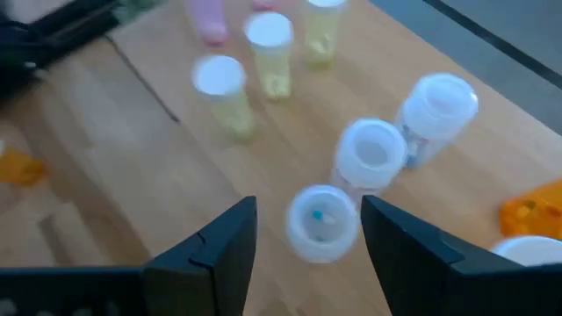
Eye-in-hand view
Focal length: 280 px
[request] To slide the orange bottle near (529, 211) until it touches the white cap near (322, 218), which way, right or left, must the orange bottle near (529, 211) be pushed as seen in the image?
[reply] left
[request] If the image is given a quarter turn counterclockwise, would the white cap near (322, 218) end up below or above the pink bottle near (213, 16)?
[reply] above
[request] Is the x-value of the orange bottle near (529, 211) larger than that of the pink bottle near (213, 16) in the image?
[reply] yes
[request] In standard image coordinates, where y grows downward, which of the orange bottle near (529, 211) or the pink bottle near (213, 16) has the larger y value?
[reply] the orange bottle
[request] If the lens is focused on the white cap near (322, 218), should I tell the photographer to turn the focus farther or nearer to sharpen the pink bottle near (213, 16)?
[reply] farther
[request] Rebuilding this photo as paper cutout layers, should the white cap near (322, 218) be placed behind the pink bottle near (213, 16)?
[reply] no
